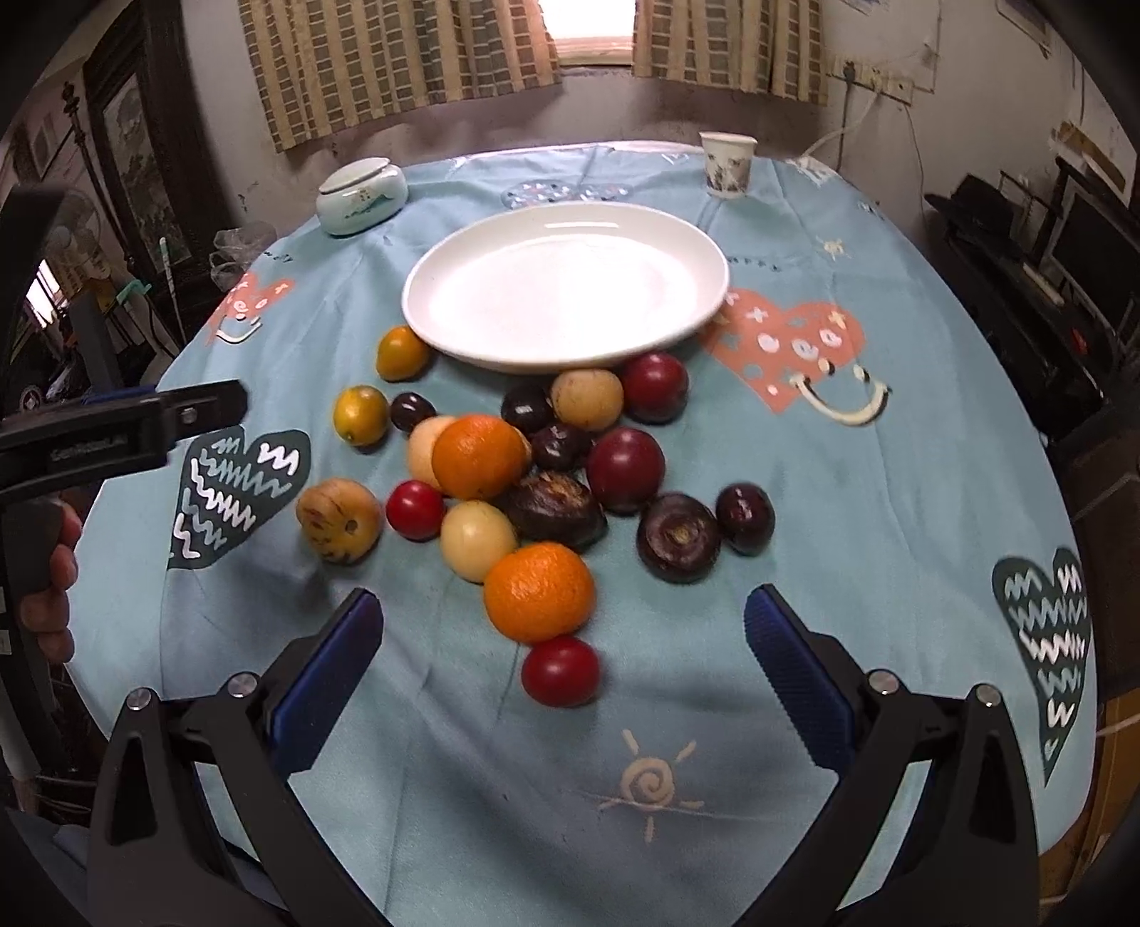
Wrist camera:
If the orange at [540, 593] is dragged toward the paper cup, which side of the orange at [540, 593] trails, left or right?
Left.
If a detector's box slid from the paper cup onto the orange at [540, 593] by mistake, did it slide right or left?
Left.
